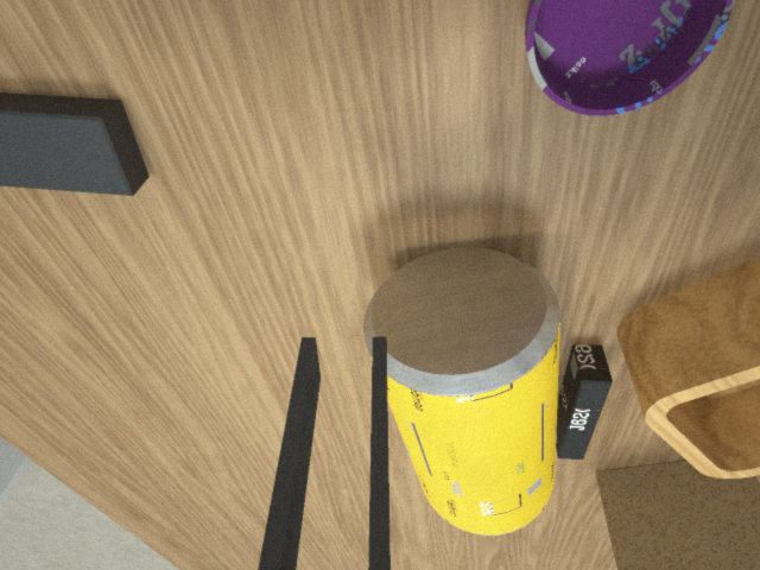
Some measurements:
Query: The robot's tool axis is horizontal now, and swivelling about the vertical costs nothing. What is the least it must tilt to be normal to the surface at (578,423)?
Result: Around 90 deg.
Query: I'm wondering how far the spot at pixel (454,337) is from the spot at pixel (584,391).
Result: Around 9.2 cm.
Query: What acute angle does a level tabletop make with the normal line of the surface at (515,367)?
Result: Around 37 deg.
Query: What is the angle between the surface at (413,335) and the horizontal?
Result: Around 90 deg.
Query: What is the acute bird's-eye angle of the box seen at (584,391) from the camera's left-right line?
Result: Around 83 deg.
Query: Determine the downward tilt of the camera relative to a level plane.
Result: Around 45 deg.
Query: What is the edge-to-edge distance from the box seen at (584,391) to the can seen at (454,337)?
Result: Around 0.8 cm.
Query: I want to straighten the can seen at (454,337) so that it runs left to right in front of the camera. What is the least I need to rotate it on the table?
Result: Around 77 deg.
